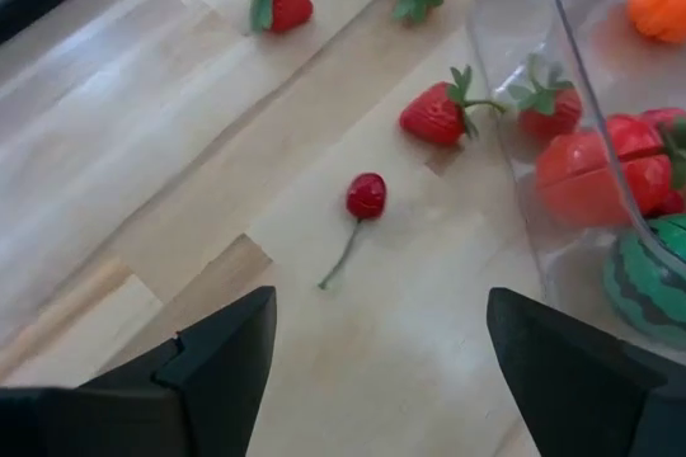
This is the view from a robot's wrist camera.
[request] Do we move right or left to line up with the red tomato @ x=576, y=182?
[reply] Should be right.
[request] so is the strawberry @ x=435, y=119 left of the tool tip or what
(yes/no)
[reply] no
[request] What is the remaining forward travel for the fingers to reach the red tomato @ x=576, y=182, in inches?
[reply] Around 3.3 inches forward.
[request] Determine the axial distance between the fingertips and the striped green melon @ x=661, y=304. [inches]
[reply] The striped green melon @ x=661, y=304 is 2.0 inches ahead.
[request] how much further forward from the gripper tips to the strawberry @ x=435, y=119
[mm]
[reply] The strawberry @ x=435, y=119: 122 millimetres.
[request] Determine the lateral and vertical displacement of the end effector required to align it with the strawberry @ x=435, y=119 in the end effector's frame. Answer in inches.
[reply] Shift 1.4 inches right and 1.5 inches up.
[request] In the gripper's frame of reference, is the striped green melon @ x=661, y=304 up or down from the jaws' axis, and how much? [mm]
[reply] Shift 29 millimetres down.
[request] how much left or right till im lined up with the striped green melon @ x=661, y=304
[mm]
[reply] Close to 119 millimetres right.
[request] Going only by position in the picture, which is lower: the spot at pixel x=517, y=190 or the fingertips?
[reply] The fingertips are lower in the picture.
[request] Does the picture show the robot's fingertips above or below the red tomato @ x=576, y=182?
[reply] In the picture, the robot's fingertips are below the red tomato @ x=576, y=182.
